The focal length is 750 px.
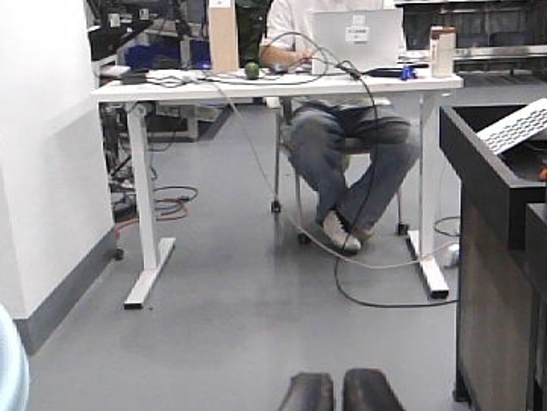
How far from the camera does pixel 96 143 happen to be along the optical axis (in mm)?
2999

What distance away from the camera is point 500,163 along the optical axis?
126.1 centimetres

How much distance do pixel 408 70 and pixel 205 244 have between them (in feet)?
4.131

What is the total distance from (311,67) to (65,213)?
101.2 centimetres

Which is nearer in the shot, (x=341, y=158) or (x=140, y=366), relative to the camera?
(x=140, y=366)

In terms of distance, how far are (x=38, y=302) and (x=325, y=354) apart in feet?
3.010

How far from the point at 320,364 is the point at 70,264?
1.035 m

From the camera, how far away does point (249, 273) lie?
292.2 centimetres

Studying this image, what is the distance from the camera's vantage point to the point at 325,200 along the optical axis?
3.087m

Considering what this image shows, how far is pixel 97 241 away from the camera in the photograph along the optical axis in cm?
298.4

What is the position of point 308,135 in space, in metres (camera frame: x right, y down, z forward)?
(0.136, -0.274, 2.954)

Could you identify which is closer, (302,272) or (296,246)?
(302,272)

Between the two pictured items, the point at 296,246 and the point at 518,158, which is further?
the point at 296,246

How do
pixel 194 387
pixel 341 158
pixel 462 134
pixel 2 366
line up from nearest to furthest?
pixel 2 366, pixel 462 134, pixel 194 387, pixel 341 158

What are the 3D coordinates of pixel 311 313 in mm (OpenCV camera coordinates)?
(127, 365, 2527)

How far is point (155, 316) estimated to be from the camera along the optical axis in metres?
2.583

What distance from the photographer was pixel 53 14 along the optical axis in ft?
8.613

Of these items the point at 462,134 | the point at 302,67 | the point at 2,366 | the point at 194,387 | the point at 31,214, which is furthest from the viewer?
the point at 302,67

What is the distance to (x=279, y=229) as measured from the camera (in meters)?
3.442

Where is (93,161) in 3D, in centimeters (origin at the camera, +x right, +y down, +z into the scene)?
(-69.2, -16.8, 297.7)

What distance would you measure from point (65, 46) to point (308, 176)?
39.67 inches

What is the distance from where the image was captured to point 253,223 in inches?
139.34

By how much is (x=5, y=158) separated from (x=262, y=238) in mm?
1326
